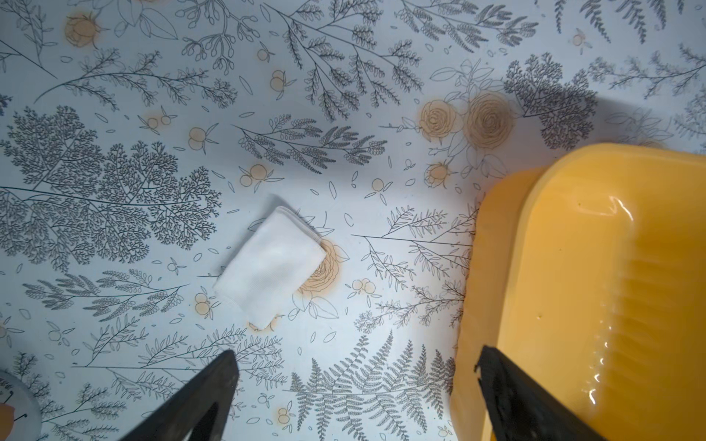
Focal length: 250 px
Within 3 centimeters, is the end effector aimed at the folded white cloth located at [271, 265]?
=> no
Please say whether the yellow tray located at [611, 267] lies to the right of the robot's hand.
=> yes
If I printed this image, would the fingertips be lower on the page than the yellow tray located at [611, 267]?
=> yes
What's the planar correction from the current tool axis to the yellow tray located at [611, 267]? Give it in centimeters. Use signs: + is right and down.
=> [21.9, 4.3]
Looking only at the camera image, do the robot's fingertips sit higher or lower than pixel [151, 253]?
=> lower
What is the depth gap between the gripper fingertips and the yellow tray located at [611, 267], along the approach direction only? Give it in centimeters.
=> 11.0
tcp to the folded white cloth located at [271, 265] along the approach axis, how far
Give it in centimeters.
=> 8.2
